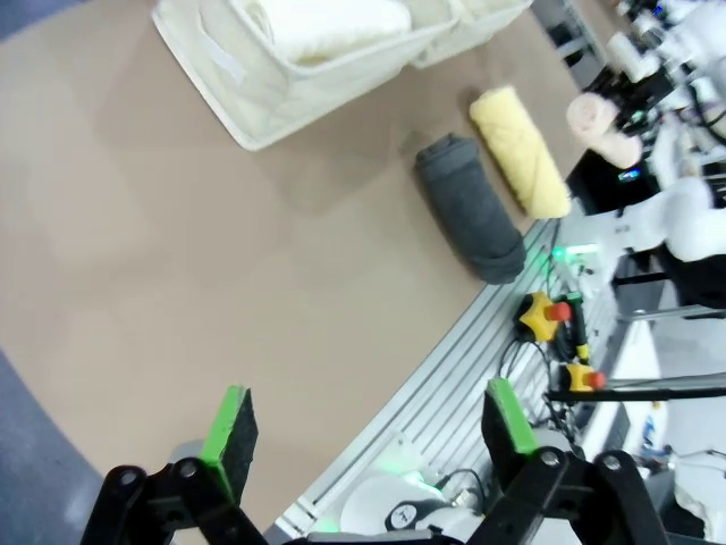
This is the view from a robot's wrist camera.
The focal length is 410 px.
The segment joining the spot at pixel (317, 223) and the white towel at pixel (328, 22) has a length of 0.230 meters.
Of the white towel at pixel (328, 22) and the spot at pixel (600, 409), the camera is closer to the white towel at pixel (328, 22).
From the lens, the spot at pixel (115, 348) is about 0.318 meters away.
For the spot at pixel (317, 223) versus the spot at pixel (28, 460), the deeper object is the spot at pixel (28, 460).
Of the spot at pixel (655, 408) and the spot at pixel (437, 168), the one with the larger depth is the spot at pixel (655, 408).
